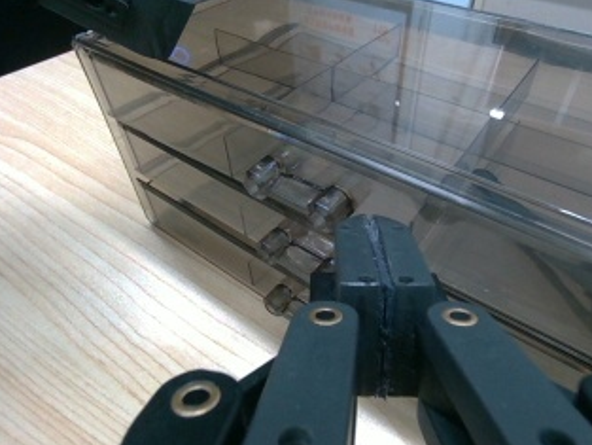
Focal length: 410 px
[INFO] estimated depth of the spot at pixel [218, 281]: 213 millimetres
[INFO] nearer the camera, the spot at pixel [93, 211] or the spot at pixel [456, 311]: the spot at pixel [456, 311]
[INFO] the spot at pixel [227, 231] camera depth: 185 millimetres
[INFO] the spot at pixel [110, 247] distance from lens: 234 millimetres
